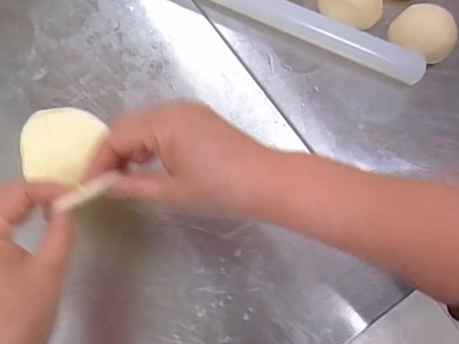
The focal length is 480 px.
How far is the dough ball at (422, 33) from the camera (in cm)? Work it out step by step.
Edges: (398, 15), (453, 48)
Actual size: about 6.6 cm
Size in the image = sqrt((453 - 398)^2 + (48 - 15)^2) = 64 px
Distance = focal length * actual size / size in the image = 480 * 6.6 / 64 = 49.5 cm
